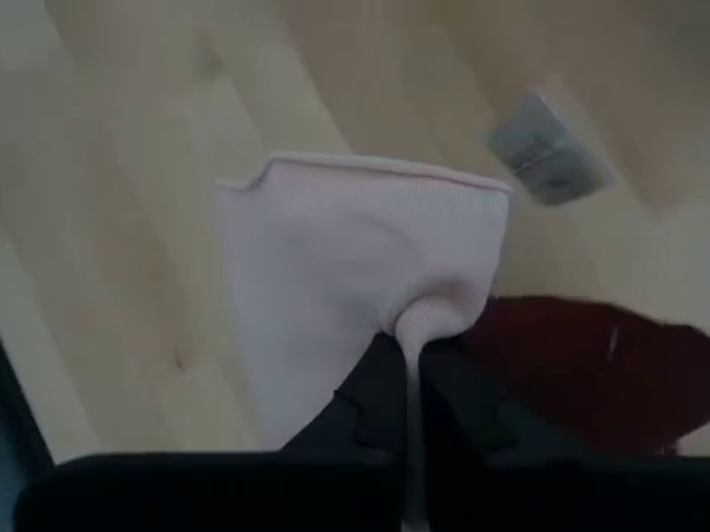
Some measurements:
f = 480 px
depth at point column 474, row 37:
0.288 meters
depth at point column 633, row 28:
0.280 meters
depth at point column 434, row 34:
0.290 meters
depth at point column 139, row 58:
0.305 meters
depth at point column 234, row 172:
0.292 meters
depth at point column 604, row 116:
0.276 meters
